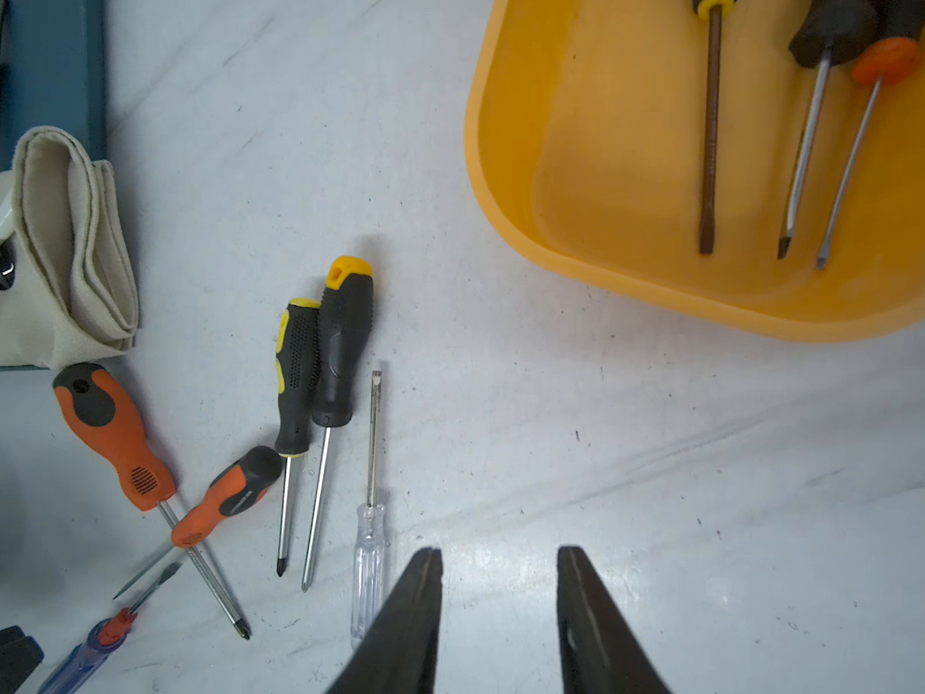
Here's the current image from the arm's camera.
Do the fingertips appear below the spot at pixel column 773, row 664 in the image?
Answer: No.
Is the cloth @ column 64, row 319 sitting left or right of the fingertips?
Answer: Left.
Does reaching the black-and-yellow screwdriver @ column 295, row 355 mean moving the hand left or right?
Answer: Left.
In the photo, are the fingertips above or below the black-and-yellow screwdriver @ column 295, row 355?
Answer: Below.
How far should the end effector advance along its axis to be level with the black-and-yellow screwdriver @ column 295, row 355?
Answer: 12.2 cm.
